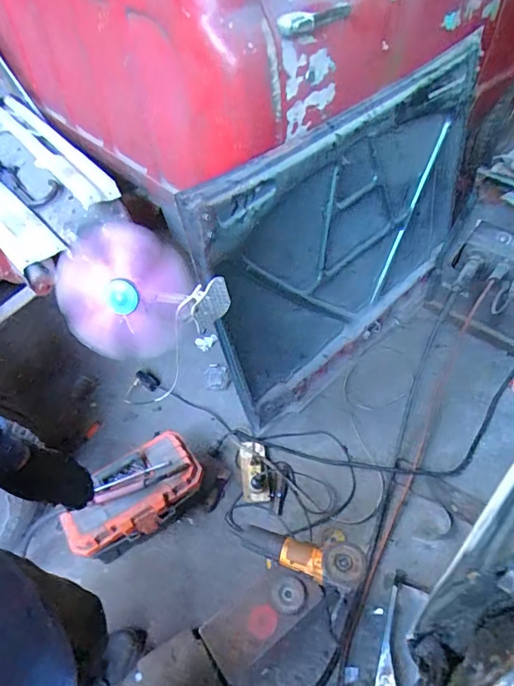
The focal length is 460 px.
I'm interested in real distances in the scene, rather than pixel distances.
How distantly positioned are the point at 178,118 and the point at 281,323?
63.6cm

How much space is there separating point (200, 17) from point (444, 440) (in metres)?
1.366

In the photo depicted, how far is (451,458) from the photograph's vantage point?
1484mm

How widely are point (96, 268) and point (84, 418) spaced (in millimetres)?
670

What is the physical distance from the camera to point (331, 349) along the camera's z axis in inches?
66.21

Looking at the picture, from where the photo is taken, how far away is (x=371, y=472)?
4.886 ft

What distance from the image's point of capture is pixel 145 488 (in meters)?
1.241

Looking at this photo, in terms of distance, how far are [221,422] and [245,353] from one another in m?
0.287

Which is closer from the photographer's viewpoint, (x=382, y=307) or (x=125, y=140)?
(x=125, y=140)

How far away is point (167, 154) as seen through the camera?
4.284 feet

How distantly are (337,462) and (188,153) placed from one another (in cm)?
105.4

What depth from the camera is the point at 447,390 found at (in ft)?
5.453

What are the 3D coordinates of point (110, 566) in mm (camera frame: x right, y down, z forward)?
(-421, 642, 1318)

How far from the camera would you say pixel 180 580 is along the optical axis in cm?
128.0

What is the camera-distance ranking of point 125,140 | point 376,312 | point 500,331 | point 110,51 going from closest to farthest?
point 110,51 → point 125,140 → point 500,331 → point 376,312

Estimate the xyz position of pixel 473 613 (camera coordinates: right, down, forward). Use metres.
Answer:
(0.266, 0.332, 0.564)

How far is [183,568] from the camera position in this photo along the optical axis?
1.307 meters

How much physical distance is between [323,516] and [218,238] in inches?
35.22

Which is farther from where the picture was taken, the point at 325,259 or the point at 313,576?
the point at 325,259

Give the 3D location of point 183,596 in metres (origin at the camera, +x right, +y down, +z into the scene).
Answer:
(-0.200, 0.690, 1.248)

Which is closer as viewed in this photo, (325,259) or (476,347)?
(325,259)

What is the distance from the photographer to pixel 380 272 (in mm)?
1738

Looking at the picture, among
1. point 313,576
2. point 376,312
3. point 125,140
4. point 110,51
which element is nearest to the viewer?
point 313,576
